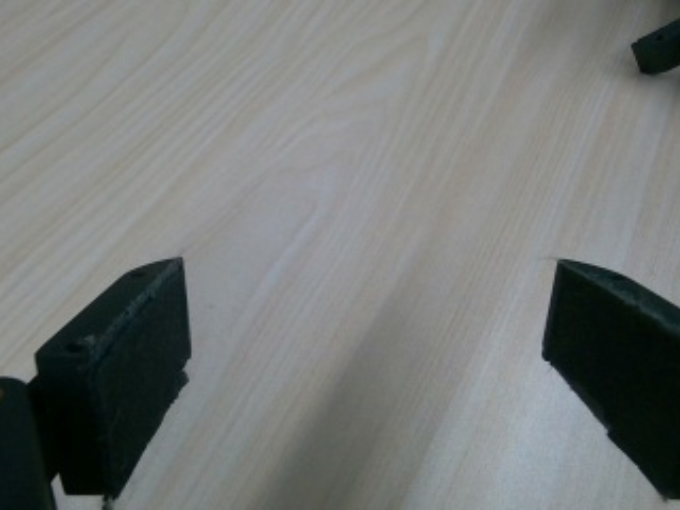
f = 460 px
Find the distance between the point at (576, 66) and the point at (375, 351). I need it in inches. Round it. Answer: It's about 8 inches.
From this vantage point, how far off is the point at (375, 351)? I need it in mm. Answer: About 172 millimetres.
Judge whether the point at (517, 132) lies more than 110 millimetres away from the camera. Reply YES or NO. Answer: YES
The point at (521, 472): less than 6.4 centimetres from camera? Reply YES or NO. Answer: NO
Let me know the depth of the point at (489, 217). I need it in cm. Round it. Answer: 20 centimetres from the camera.
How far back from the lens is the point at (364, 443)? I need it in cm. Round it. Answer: Close to 16 centimetres.
